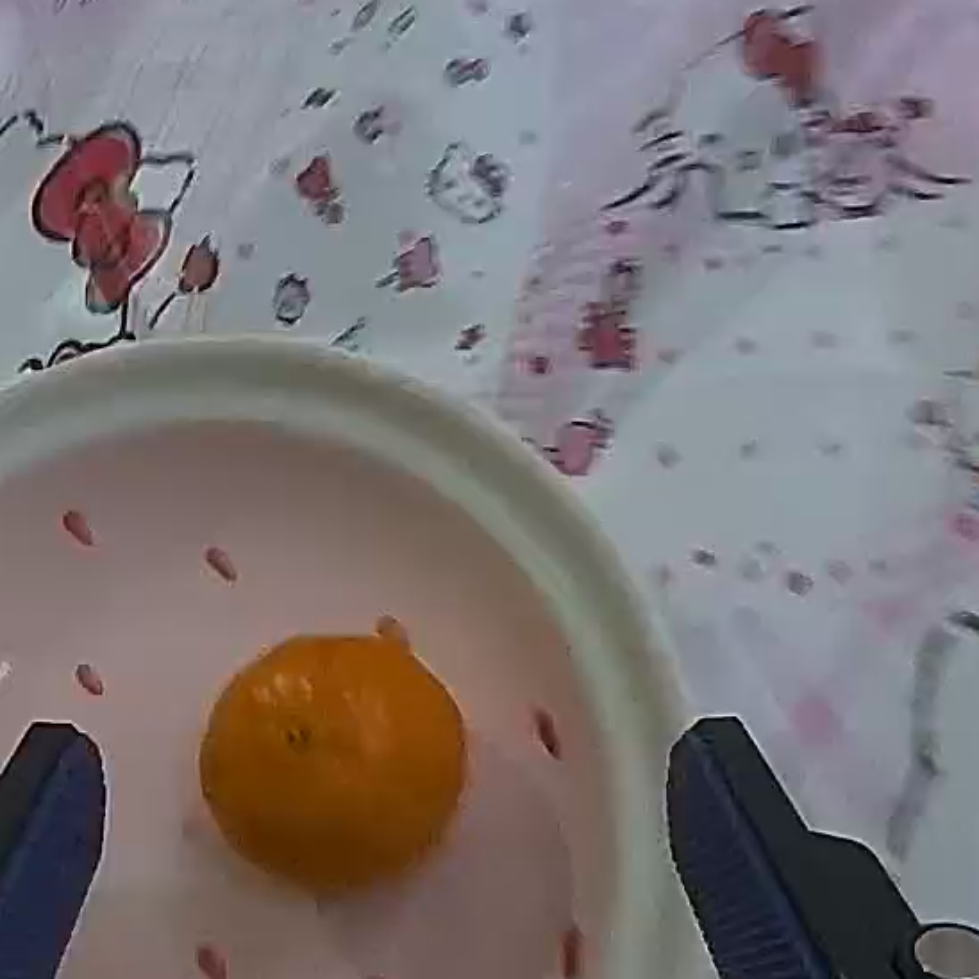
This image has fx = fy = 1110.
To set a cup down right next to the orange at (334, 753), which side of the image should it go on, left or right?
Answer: left
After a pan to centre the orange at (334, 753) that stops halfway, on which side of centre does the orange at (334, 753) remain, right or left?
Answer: left
